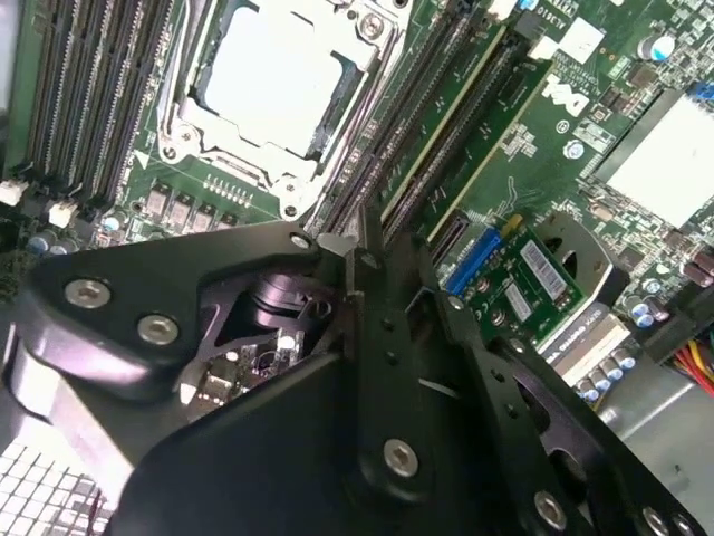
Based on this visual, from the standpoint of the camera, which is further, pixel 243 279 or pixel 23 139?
pixel 23 139

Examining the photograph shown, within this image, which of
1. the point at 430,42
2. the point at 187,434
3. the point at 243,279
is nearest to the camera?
the point at 187,434

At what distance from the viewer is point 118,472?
0.199 feet

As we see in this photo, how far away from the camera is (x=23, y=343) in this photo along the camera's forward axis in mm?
67

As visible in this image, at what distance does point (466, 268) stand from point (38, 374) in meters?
0.17

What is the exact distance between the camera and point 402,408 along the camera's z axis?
74mm

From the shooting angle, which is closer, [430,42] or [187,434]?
[187,434]

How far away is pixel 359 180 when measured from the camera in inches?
7.53

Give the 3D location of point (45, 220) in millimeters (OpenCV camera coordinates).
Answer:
(-143, -20, 202)

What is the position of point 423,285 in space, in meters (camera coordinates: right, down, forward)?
(0.020, 0.006, 0.130)

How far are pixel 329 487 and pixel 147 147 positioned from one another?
0.17 meters

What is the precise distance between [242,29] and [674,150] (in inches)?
6.86

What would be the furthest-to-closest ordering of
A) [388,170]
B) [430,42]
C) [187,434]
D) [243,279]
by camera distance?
[388,170] > [430,42] > [243,279] > [187,434]

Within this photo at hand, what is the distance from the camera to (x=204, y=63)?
163 mm

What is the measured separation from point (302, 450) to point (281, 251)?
5.2 cm

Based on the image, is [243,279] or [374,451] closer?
[374,451]

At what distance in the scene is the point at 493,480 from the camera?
71 millimetres

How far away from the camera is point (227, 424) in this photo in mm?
64

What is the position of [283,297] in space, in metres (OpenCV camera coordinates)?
(-0.017, 0.008, 0.108)

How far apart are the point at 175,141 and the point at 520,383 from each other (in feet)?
0.52

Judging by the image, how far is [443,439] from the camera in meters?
0.08

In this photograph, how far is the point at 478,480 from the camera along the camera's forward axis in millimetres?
74

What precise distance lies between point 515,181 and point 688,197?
0.237ft
